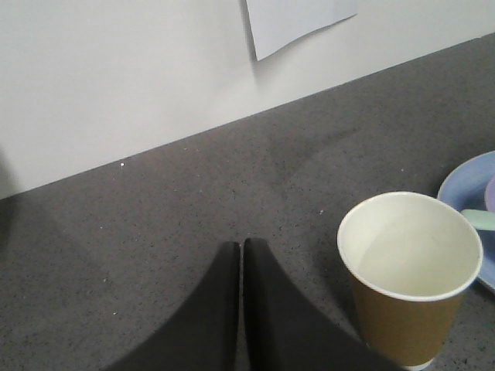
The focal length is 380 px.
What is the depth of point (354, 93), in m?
0.629
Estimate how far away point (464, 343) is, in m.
0.309
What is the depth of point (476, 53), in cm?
64.1
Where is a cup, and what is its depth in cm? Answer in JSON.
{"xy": [410, 270], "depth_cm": 30.2}
